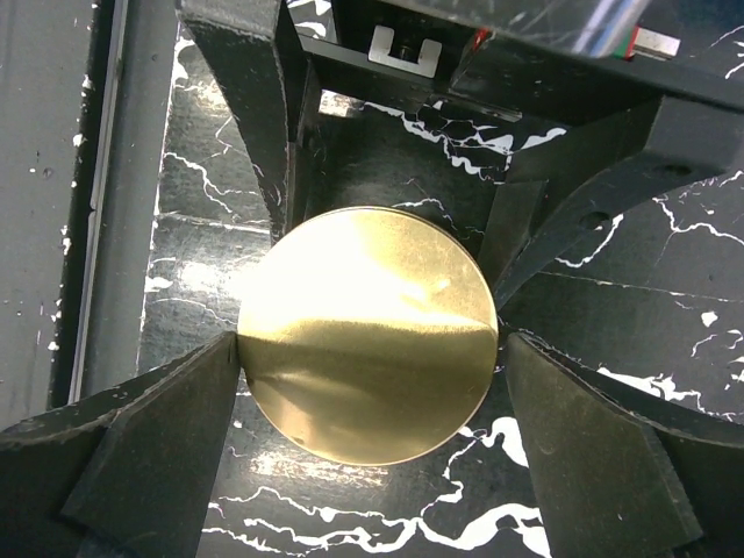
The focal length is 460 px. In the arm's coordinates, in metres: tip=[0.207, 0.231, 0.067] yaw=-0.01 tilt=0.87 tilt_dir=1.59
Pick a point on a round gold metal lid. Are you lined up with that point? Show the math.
Round gold metal lid: pixel (367, 334)
Where the gripper would land if lowered straight down: (371, 343)
Gap right in the picture ≈ 0.000 m
Gap up in the picture ≈ 0.004 m
Picture right, in the arm's axes = (cos(yaw), sin(yaw)) = (cos(-0.01), sin(-0.01)) = (1.000, -0.010)
Picture up, in the arm's axes = (-sin(yaw), cos(yaw)) = (0.010, 1.000)
Move = gap right × picture right + gap up × picture up = 0.000 × (1.000, -0.010) + 0.004 × (0.010, 1.000) = (0.000, 0.004) m
Target = tip + move = (0.207, 0.231) + (0.000, 0.004) = (0.207, 0.235) m
Length of the move = √(0.000² + 0.004²) = 0.004 m
Lined up (within 0.02 m)? 0.004 < 0.02, so yes
